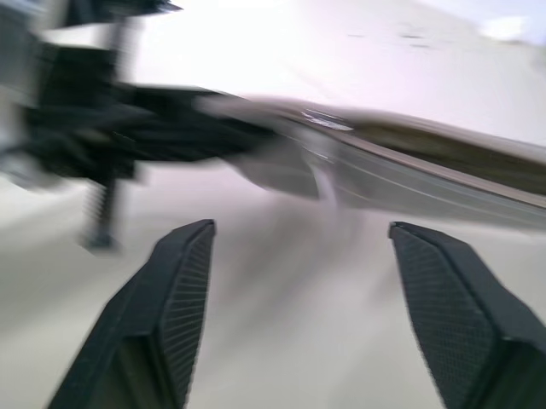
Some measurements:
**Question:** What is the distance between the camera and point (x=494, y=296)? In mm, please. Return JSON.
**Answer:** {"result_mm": 62}

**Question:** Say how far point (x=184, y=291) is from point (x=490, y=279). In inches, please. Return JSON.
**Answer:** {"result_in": 2.4}

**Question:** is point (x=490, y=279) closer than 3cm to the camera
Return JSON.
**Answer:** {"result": false}

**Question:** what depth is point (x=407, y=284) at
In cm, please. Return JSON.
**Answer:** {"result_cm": 9.1}

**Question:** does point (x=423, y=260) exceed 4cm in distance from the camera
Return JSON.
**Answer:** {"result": true}

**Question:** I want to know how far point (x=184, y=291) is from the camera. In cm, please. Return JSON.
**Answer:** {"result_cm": 7.0}

